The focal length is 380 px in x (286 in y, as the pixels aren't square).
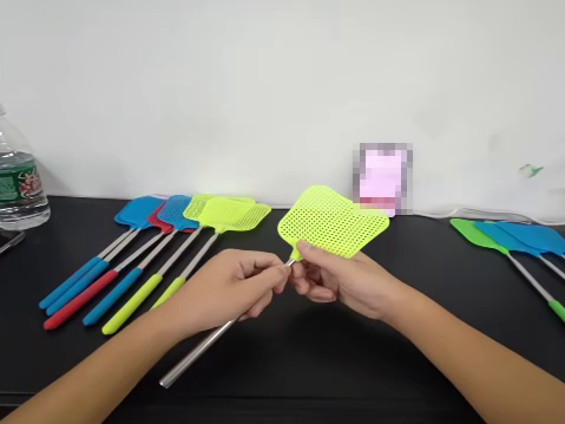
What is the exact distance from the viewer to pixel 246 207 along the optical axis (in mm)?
633

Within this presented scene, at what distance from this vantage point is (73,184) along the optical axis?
67.0cm

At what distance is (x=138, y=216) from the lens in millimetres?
597

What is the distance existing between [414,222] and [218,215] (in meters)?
0.339

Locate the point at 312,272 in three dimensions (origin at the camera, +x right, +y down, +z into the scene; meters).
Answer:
(0.033, 0.083, 0.414)

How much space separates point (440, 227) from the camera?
2.085ft

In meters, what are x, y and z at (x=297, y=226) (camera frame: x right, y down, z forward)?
(0.017, 0.019, 0.401)

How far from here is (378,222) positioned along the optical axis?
406 millimetres

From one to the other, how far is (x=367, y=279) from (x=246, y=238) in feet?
0.786

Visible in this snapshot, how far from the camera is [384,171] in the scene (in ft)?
1.963

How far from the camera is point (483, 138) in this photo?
573 mm

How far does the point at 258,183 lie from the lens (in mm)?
636

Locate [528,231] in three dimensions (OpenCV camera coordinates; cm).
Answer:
(42.7, 4.5, 62.6)

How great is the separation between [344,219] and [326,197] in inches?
1.56

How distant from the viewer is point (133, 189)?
0.661 metres
